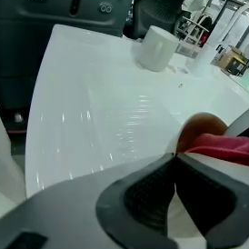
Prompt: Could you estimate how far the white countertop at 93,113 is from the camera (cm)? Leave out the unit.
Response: 18

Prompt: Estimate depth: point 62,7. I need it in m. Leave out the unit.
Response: 0.33

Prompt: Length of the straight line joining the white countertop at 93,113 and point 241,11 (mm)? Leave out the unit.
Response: 503

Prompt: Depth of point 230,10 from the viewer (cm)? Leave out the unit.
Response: 281

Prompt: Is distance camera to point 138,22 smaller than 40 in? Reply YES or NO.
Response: YES

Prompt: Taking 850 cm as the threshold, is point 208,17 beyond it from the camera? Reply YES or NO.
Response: NO

